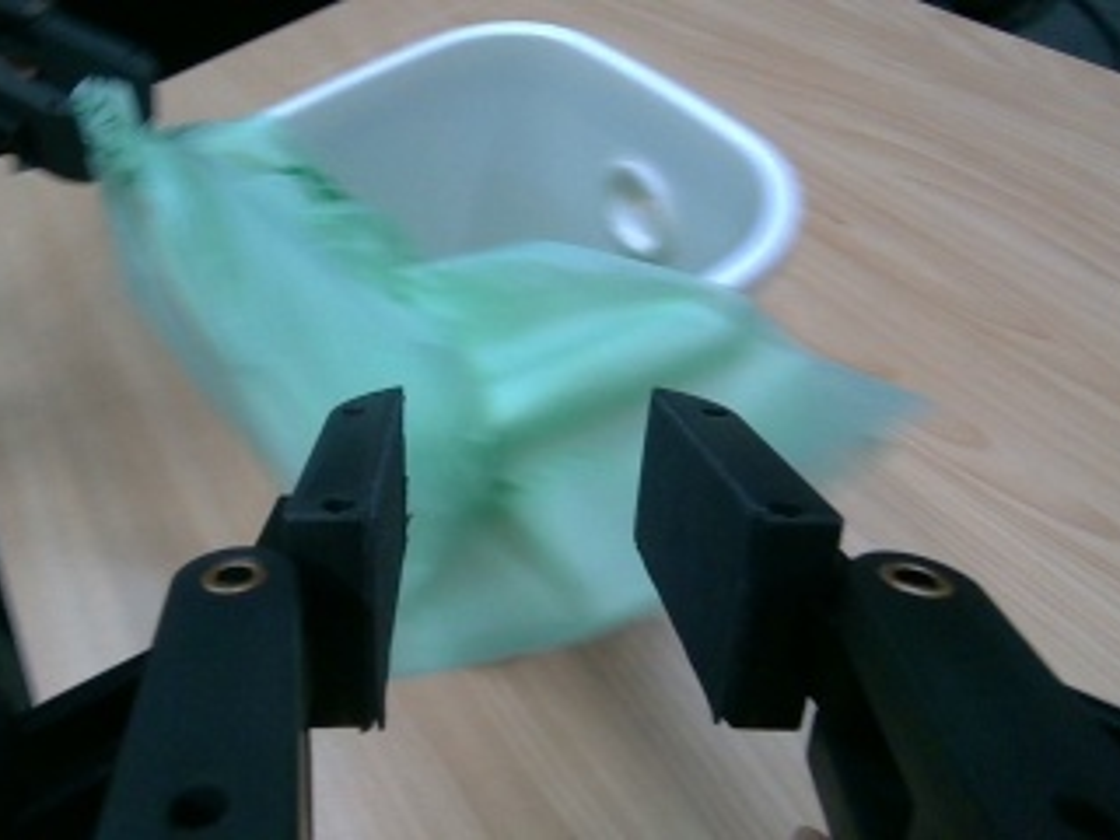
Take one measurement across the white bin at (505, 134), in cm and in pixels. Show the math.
Actual span ~ 12.7 cm
Edge pixels: (281, 116), (789, 172)
Apparent span = sqrt((789 - 281)**2 + (172 - 116)**2) = 511 px
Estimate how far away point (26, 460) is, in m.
0.356
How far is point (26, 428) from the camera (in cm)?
36.8
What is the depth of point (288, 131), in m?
0.200
